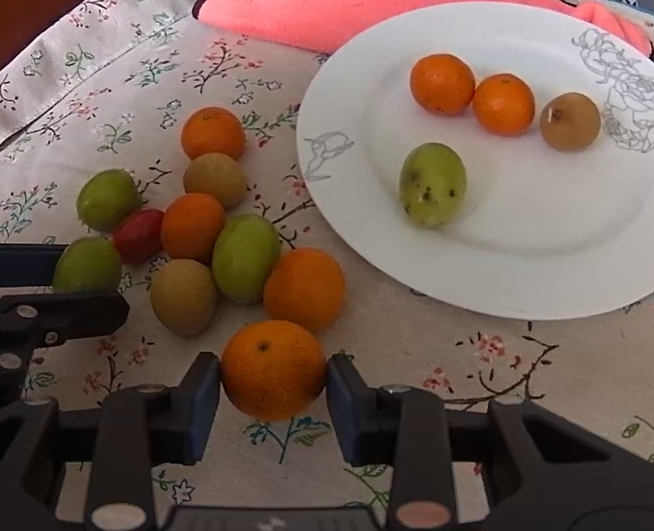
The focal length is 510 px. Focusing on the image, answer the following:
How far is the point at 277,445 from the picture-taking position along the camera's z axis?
179 millimetres

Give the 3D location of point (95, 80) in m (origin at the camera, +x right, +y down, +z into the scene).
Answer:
(-0.171, -0.139, 0.340)

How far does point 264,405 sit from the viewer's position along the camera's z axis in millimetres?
136

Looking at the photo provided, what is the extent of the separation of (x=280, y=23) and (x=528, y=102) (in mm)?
168

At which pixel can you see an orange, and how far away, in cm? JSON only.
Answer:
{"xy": [274, 364], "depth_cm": 13.6}

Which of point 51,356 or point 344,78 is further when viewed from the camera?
point 344,78

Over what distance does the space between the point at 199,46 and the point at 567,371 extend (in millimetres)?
306

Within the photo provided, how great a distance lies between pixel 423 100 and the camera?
237 millimetres

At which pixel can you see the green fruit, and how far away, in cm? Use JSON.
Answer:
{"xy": [87, 264], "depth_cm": 18.7}

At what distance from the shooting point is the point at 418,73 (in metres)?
0.23

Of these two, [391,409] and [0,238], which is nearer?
[391,409]

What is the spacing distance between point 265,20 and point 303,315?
0.699 feet

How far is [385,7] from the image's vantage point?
285 millimetres

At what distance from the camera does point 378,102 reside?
0.25 m

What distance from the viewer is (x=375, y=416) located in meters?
0.10

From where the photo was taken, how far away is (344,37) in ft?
0.94

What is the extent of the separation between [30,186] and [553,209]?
295mm

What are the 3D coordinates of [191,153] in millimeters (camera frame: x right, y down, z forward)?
(-67, -56, 248)

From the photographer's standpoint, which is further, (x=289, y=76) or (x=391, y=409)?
(x=289, y=76)
